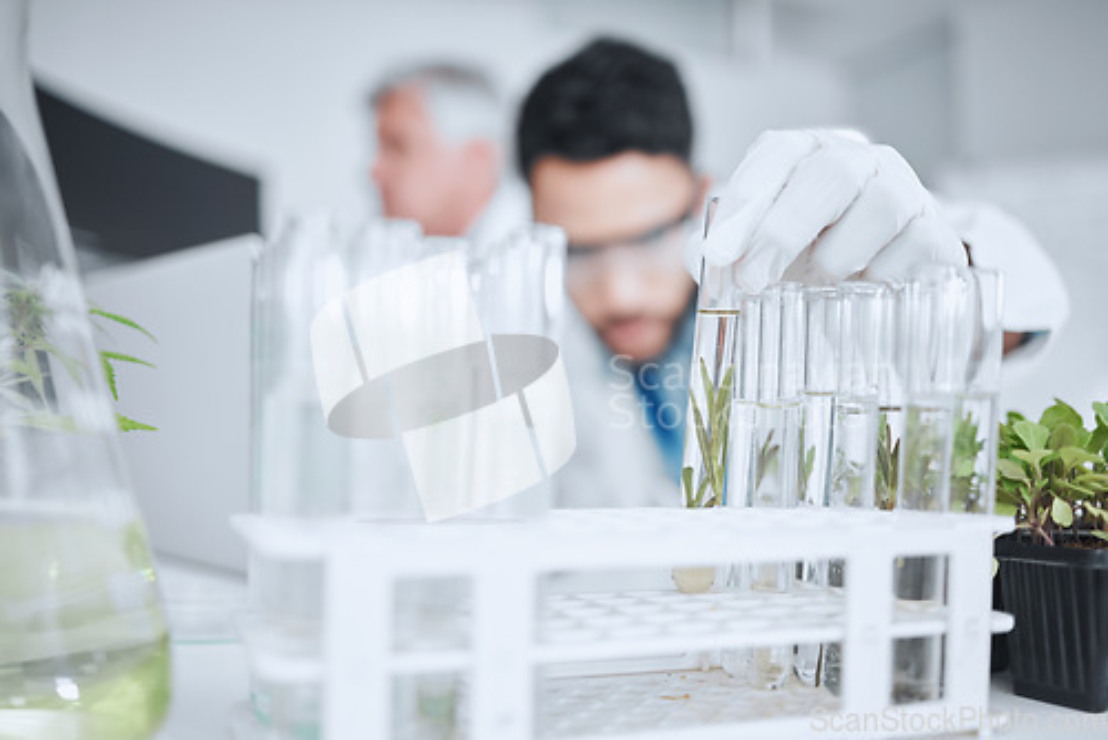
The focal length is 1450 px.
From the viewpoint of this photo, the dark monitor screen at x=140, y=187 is 152 cm away.
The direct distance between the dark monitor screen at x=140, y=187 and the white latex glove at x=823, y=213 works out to 111 cm.
